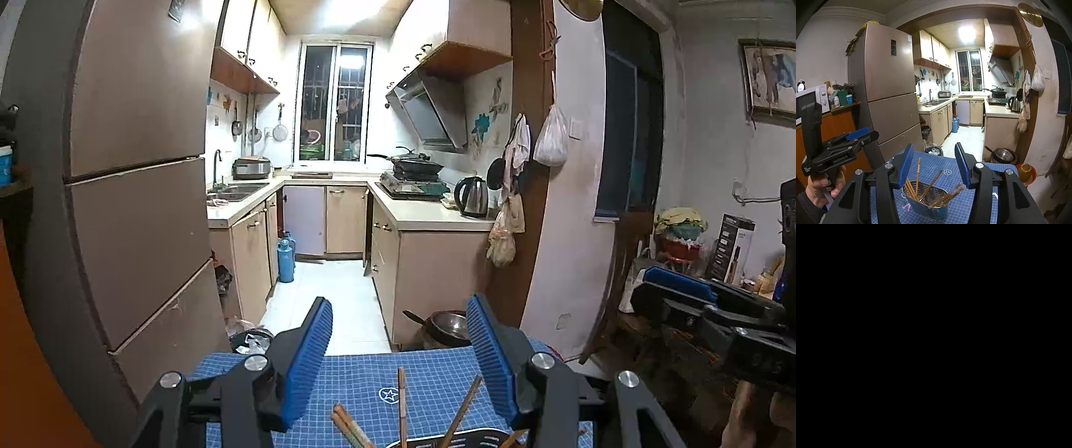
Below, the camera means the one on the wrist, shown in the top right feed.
point-to-point distance the tall brown fridge at (889, 89)–point (876, 93) - 5.1 in
closer: the metal pot at (1003, 155) or the tall brown fridge at (889, 89) - The tall brown fridge
depth to point (979, 49) - 97.9 in
point (873, 122) observed depth - 28.4 in
distant one of point (1008, 106), point (903, 144) - Point (1008, 106)
camera-nearest of point (985, 35) and point (1018, 153) - Point (1018, 153)
lens-to-point (876, 93) distance - 28.1 in
